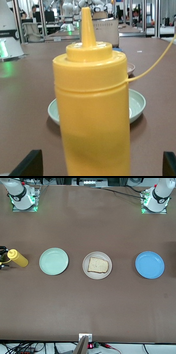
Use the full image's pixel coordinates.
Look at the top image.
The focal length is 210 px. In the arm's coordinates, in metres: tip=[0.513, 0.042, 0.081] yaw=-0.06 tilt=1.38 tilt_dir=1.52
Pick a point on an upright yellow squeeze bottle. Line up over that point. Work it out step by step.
Upright yellow squeeze bottle: pixel (93, 112)
Where the gripper would land: (104, 155)
Offset right in the image ≈ -0.005 m
Offset up in the image ≈ 0.001 m
Image right, in the arm's axes = (cos(yaw), sin(yaw)) = (cos(-0.06), sin(-0.06)) = (0.998, -0.060)
Image up, in the arm's axes = (-sin(yaw), cos(yaw)) = (0.060, 0.998)
Move = offset right × image right + offset up × image up = -0.005 × (0.998, -0.060) + 0.001 × (0.060, 0.998) = (-0.005, 0.001) m
Goal = tip + move = (0.513, 0.042) + (-0.005, 0.001) = (0.508, 0.043) m
Distance to move = √((-0.005)² + 0.001²) = 0.005 m
Lined up already (within 0.02 m)? 0.005 < 0.02, so yes
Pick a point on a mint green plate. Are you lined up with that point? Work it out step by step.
Mint green plate: pixel (137, 105)
Where the gripper would land: (104, 155)
Offset right in the image ≈ 0.051 m
Offset up in the image ≈ 0.259 m
Image right, in the arm's axes = (cos(yaw), sin(yaw)) = (cos(-0.06), sin(-0.06)) = (0.998, -0.060)
Image up, in the arm's axes = (-sin(yaw), cos(yaw)) = (0.060, 0.998)
Move = offset right × image right + offset up × image up = 0.051 × (0.998, -0.060) + 0.259 × (0.060, 0.998) = (0.066, 0.255) m
Goal = tip + move = (0.513, 0.042) + (0.066, 0.255) = (0.579, 0.297) m
Distance to move = √(0.066² + 0.255²) = 0.263 m
Lined up (within 0.02 m)? 0.263 ≥ 0.02, so no
